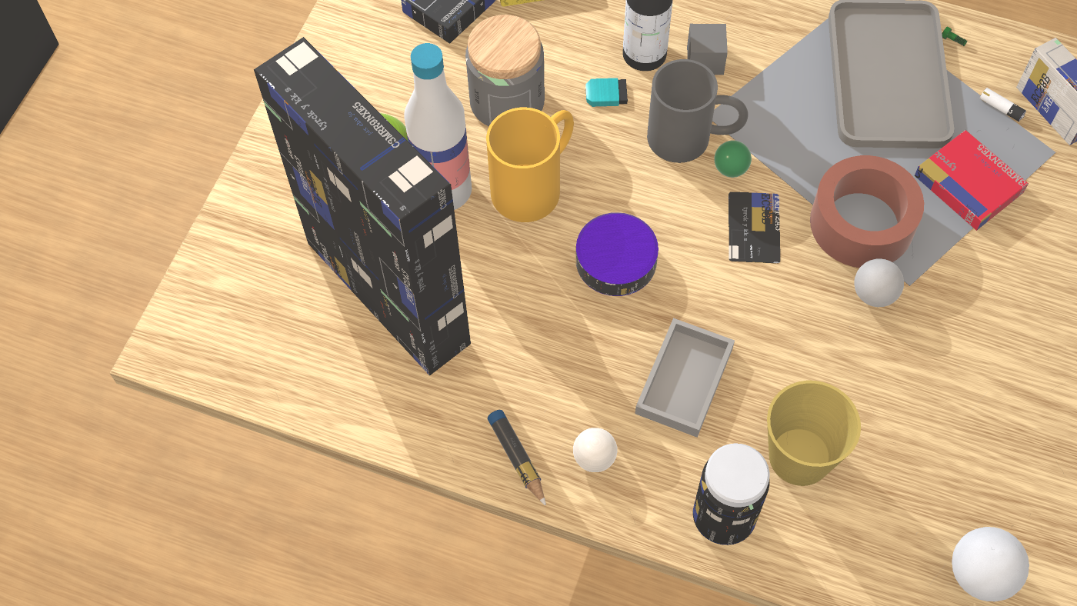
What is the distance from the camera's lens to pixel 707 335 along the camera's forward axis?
141.6 centimetres

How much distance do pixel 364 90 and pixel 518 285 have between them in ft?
1.007

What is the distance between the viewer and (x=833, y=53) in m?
1.585

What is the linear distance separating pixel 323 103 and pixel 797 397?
0.520 meters

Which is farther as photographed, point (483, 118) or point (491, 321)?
point (483, 118)

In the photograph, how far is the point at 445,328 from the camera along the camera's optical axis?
1.364 m

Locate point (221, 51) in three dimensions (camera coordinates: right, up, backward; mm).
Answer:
(-547, 433, -2422)

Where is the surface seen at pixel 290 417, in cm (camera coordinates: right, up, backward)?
(-24.7, -11.4, -139.9)

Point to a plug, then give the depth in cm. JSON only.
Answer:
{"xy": [606, 92], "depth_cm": 156.6}

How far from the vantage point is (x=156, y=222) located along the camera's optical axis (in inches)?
89.08

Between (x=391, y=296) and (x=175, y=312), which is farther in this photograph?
(x=175, y=312)

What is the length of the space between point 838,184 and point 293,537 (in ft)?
3.196

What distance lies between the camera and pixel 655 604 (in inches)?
77.20

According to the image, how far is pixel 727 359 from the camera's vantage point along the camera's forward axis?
140.4cm

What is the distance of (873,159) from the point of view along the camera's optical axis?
4.838 ft

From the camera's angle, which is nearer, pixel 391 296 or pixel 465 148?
pixel 391 296

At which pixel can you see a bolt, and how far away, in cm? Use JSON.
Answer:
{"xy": [953, 36], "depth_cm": 159.8}

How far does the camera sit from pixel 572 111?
5.143 feet

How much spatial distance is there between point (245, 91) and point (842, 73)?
116.4 cm
